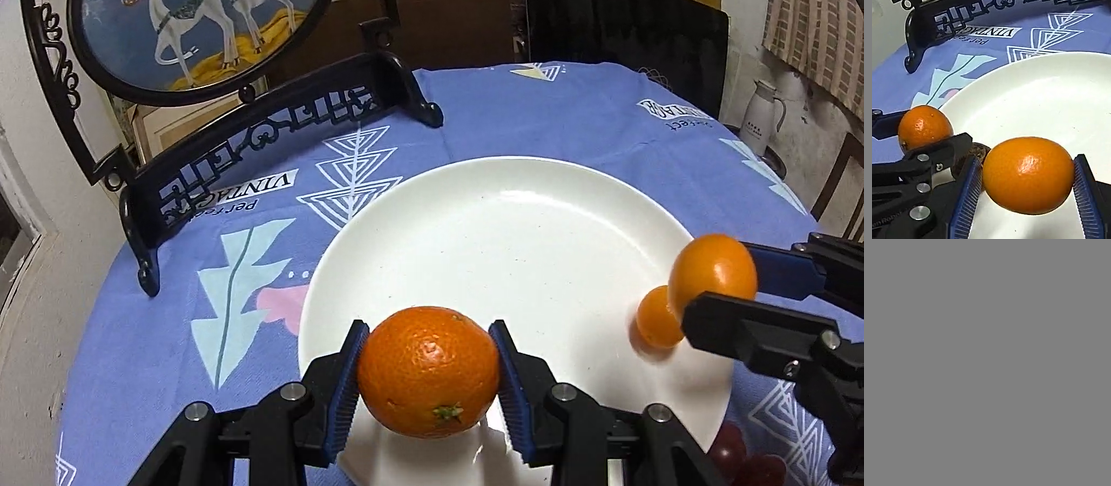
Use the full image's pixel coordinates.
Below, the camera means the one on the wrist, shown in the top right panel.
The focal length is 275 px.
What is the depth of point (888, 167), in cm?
12.9
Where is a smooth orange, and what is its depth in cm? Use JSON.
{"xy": [1028, 174], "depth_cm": 10.6}
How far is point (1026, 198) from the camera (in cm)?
10.4
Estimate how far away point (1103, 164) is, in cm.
21.4
